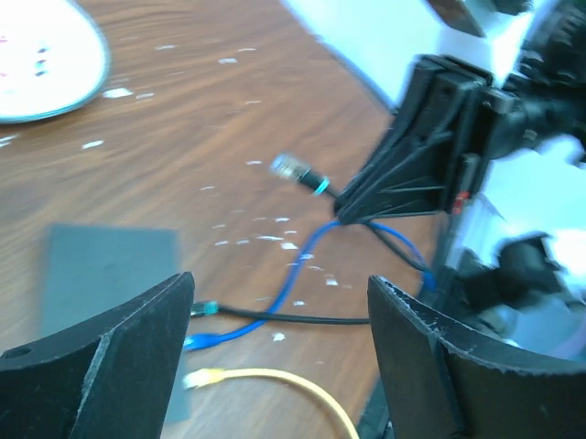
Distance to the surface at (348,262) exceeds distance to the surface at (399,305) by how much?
36 centimetres

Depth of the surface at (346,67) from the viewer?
72 centimetres

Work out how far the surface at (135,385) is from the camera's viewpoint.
9 centimetres

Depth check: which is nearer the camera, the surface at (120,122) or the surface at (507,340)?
the surface at (120,122)

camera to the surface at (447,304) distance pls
53 centimetres

